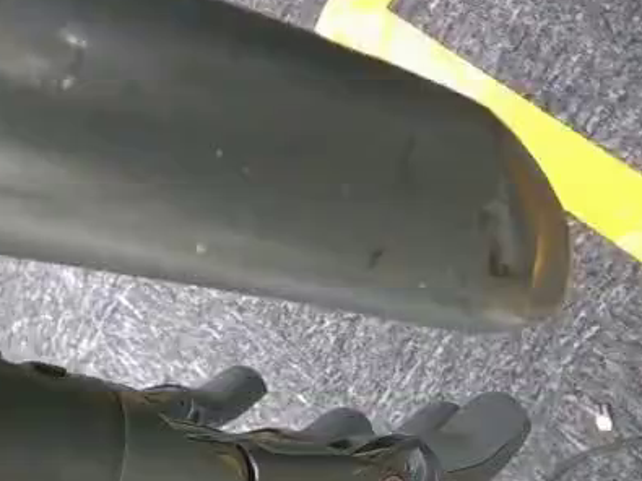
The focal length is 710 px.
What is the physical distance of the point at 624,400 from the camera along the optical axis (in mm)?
640

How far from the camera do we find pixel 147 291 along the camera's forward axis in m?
0.964

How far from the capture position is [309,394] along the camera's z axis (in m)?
0.847

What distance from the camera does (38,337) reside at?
3.694ft

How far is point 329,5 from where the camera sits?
734 millimetres

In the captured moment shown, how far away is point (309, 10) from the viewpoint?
2.460ft

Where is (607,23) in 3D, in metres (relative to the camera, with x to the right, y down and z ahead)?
(0.242, -0.184, 0.586)

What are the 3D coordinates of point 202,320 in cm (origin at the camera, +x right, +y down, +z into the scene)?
(-15.4, 10.5, 92.0)

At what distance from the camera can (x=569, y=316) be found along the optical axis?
2.137ft

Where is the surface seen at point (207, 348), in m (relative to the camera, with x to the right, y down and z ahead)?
(-0.148, 0.142, 0.926)

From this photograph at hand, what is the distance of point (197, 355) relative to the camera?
93.9 centimetres

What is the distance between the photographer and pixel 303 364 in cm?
84.4
